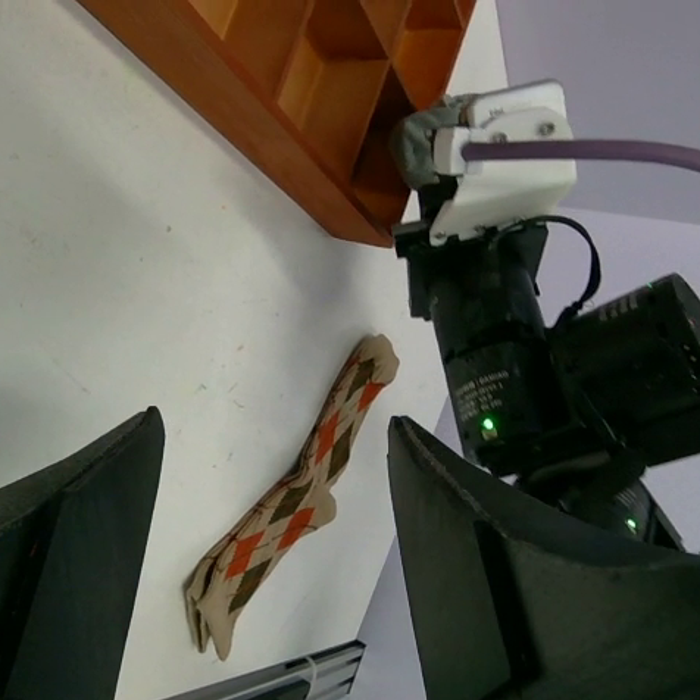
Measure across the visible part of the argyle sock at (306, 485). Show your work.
Real size ≈ 28.4 cm
Endpoints: (194, 639), (397, 361)
Apparent size = sqrt((397 - 194)^2 + (639 - 361)^2) = 344 px
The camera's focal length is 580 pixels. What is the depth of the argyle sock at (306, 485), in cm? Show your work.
Depth = focal length * real size / apparent size = 580 * 28.4 / 344 = 47.9 cm
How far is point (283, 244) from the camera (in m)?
0.385
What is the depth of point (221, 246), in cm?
33.5
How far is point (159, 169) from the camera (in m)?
0.282
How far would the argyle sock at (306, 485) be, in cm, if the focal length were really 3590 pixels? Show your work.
Depth = focal length * real size / apparent size = 3590 * 28.4 / 344 = 296.4 cm
